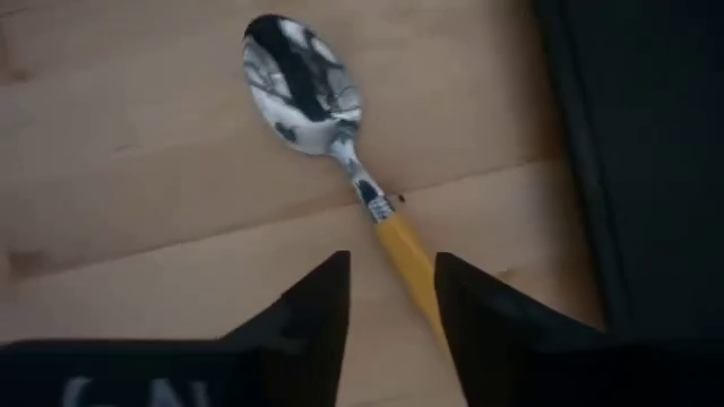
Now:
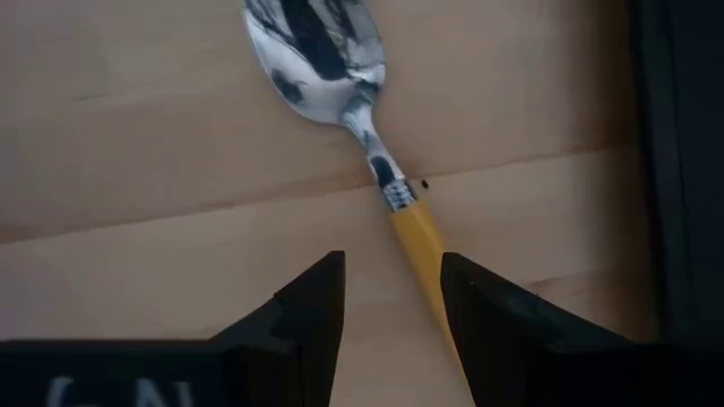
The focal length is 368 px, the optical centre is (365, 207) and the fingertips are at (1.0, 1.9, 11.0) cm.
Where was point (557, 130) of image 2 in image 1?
[505, 146]
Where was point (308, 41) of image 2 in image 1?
[299, 96]
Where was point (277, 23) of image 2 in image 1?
[277, 89]
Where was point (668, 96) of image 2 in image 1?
[580, 116]
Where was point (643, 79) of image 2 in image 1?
[560, 104]
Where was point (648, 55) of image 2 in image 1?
[562, 85]
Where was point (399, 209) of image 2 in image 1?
[381, 221]
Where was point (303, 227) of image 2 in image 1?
[303, 241]
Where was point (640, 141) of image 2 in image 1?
[565, 152]
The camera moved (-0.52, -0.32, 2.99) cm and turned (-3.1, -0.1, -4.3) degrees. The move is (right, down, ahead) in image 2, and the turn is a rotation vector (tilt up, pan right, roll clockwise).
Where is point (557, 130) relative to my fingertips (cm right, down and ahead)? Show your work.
Match in image 1: (505, 146)
Lens distortion: small
Corrected for the turn = (505, 146) rotated by (3.1, 0.1, 4.3) degrees = (512, 136)
Disparity in x = 512 - 557 = -45 px
Pixels from centre = 512 - 365 = 147 px
Depth = (focal length · move right - pixels from centre · move ahead) / disparity = (368 · (-0.52) - 147 · 2.99) / (-45) = (-191.36 - 439.53) / (-45) = -630.89 / (-45) = 14.0 cm
Right of the camera = (x - centre x) · depth / focal length = (557 - 365) · 14.0 / 368 = 7.3 cm
Down from the camera = (y - centre y) · depth / focal length = (130 - 207) · 14.0 / 368 = -2.9 cm
Offset = (right, down, depth) - fingertips = (7.3, -2.9, 14.0) - (1.0, 1.9, 11.0) = (6.3, -4.8, 3.0) cm
Is that point where the fingertips would close? no
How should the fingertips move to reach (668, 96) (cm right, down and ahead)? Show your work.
Match in image 1: (580, 116)
Lens distortion: small
Corrected for the turn = (580, 116) rotated by (3.1, 0.1, 4.3) degrees = (591, 111)
Disparity in x = 591 - 668 = -77 px
Pixels from centre = 591 - 365 = 226 px
Depth = (focal length · move right - pixels from centre · move ahead) / disparity = (368 · (-0.52) - 226 · 2.99) / (-77) = (-191.36 - 675.74) / (-77) = -867.1 / (-77) = 11.3 cm
Right of the camera ≈ 9.5 cm
Down from the camera ≈ -3.5 cm
Offset = (right, down, depth) - fingertips = (9.5, -3.5, 11.3) - (1.0, 1.9, 11.0) = (8.5, -5.4, 0.3) cm
Is that point where the fingertips would close? no
